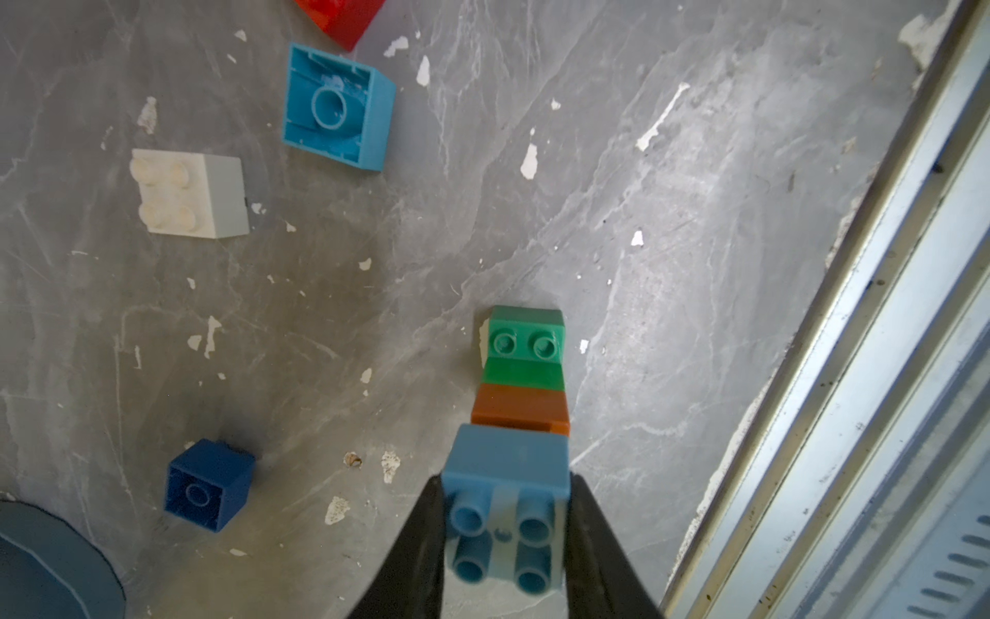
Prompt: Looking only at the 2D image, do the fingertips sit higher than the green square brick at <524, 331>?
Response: No

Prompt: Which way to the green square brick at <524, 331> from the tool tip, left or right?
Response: Right

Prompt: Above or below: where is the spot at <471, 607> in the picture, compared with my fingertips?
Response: Below

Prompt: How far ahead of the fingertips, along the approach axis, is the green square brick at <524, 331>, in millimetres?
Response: 55 millimeters

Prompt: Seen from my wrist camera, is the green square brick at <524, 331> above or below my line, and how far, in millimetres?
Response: Up 16 millimeters

